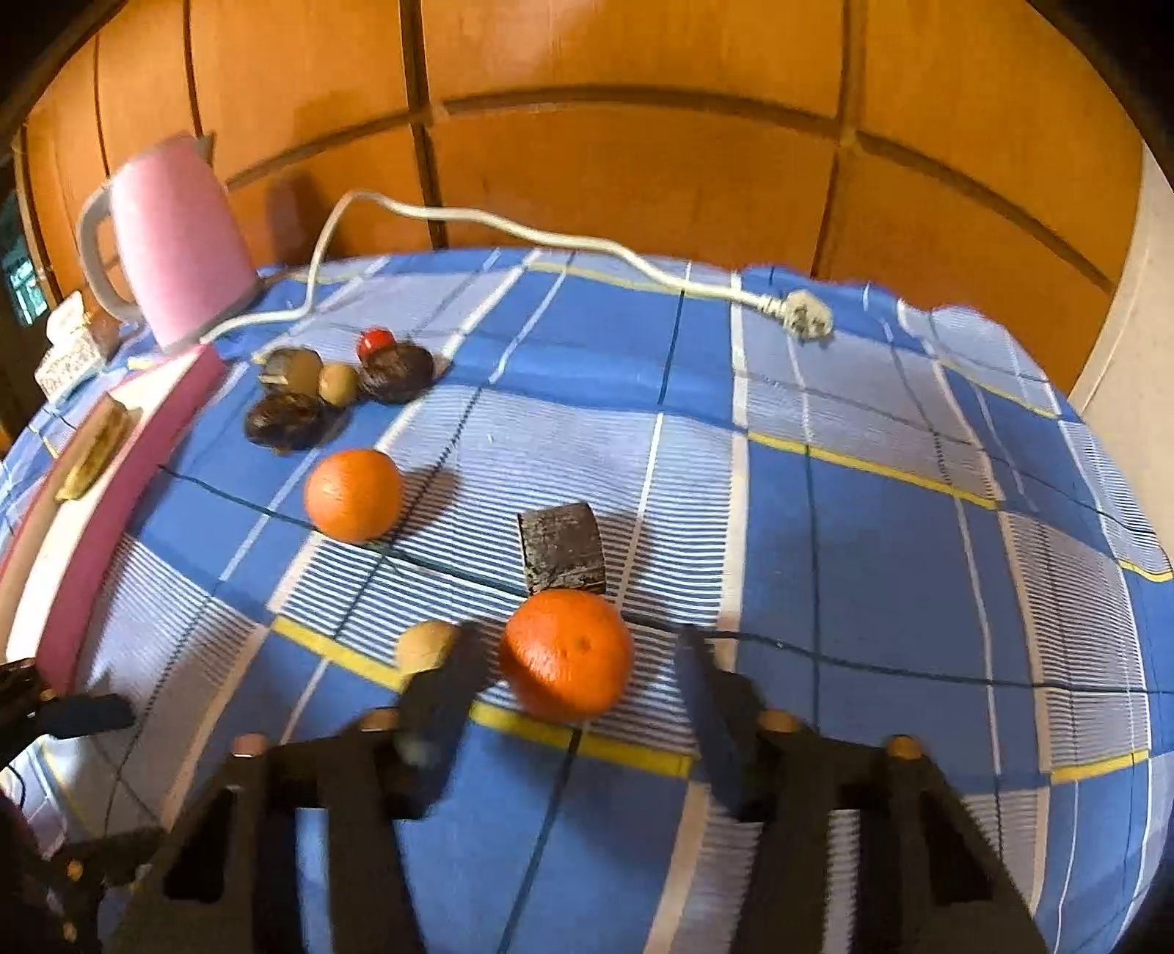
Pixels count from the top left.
[request] If a sensor reports each object's distance from the lens in meters, which reading would be higher, the orange at pixel (564, 657) or the small tan fruit at pixel (340, 379)?
[reply] the small tan fruit
[request] With depth measured from the camera, does `depth(the orange at pixel (564, 657)) < depth(the small tan fruit at pixel (340, 379))` hold?
[reply] yes
[request] Counting objects from the left edge of the photo, would the orange at pixel (564, 657) be counted before the small tan fruit at pixel (340, 379)?
[reply] no
[request] If this photo were rotated 180 degrees, would the small tan fruit at pixel (340, 379) end up left of centre?
[reply] no
